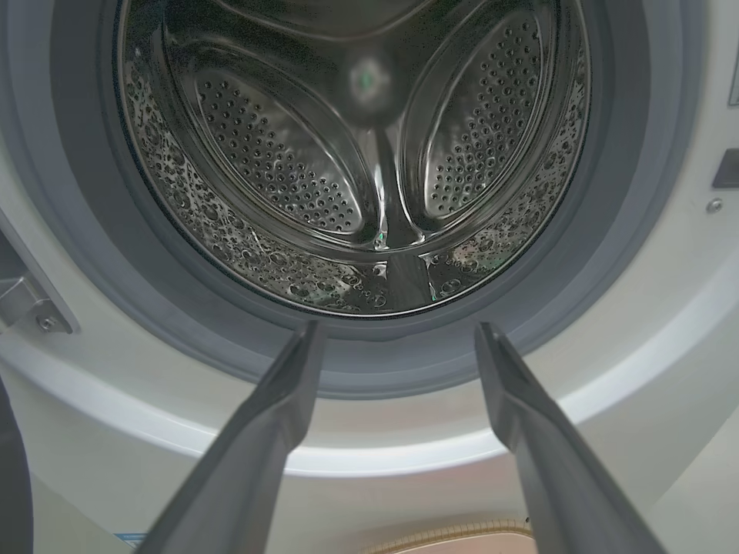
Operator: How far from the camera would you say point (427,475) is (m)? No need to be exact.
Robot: 0.29 m
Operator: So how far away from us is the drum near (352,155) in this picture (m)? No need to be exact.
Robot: 0.51 m
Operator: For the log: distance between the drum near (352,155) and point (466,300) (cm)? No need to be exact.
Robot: 29 cm
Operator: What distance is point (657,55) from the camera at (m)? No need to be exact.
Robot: 0.16 m
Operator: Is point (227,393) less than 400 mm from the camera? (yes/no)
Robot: yes
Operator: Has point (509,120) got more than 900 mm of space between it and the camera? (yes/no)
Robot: no
